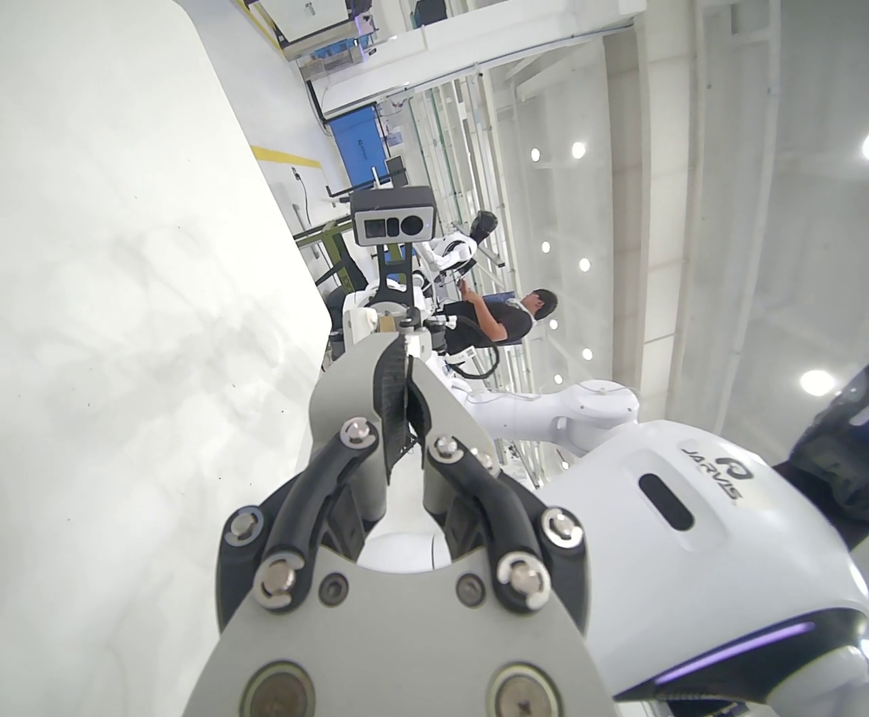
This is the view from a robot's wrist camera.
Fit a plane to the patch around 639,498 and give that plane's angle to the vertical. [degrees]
16 deg
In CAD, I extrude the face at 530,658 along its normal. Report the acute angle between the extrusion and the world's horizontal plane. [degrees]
16 deg
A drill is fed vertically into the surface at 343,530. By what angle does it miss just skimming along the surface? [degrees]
66 deg
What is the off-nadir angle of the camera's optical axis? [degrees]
89 deg
